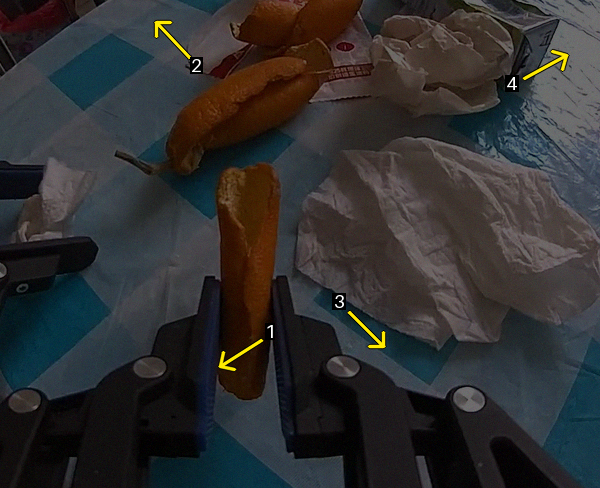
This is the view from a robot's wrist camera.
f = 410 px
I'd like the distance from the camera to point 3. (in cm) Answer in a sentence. That's 14.4 centimeters.
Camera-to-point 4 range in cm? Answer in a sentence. I'd say 22.1 centimeters.
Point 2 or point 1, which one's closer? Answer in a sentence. That would be point 1.
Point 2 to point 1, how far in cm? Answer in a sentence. I get 23.9 centimeters.
